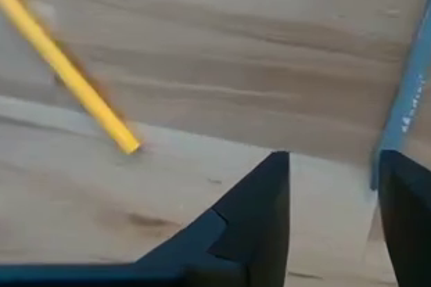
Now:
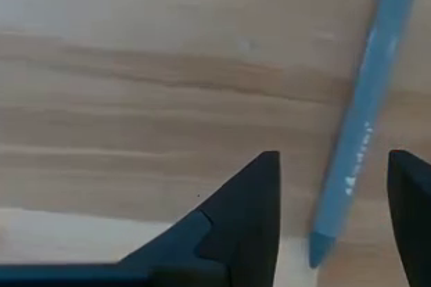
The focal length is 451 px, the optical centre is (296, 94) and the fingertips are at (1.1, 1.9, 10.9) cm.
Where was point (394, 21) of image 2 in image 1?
out of view
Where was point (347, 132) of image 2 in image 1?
[405, 84]
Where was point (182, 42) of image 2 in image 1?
[288, 11]
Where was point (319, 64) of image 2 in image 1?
[387, 32]
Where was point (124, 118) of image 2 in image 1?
[243, 65]
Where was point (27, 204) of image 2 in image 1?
[171, 125]
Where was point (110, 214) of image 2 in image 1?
[228, 137]
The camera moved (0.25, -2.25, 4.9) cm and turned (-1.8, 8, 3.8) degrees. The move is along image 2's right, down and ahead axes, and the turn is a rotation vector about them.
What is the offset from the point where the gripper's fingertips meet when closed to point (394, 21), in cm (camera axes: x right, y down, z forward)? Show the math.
Match in image 1: out of view, so can't triangulate
Depth by eye ≈ 12.4 cm
Right of the camera = (x − centre x) × depth ÷ focal length = (394 − 296) × 12.4 ÷ 451 = 2.7 cm
Down from the camera = (y − centre y) × depth ÷ focal length = (21 − 94) × 12.4 ÷ 451 = -2.0 cm
From the fingertips = (right, down, depth) − fingertips = (2.7, -2.0, 12.4) − (1.1, 1.9, 10.9) = (1.6, -3.9, 1.5) cm
If I closed now, would that point be between the fingertips? no
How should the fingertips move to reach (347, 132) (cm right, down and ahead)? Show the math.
Match in image 1: (405, 84)
Lens distortion: small
Without the rotation = (405, 84) rotated by (1.8, -8, -3.8) degrees = (339, 65)
Shift in y = 65 − 132 = -67 px
Pixels from centre = 65 − 94 = -29 px
Depth = (focal length × move down − pixels from centre × move ahead) ÷ shift = (451 × (-2.25) − (-29) × 4.9) ÷ (-67) = (-1014.75 − (-142.1)) ÷ (-67) = -872.65 ÷ (-67) = 13.0 cm
Right of the camera = (x − centre x) × depth ÷ focal length = (347 − 296) × 13.0 ÷ 451 = 1.5 cm
Down from the camera = (y − centre y) × depth ÷ focal length = (132 − 94) × 13.0 ÷ 451 = 1.1 cm
From the fingertips = (right, down, depth) − fingertips = (1.5, 1.1, 13.0) − (1.1, 1.9, 10.9) = (0.4, -0.8, 2.1) cm
If I closed now, would that point be between the fingertips? no
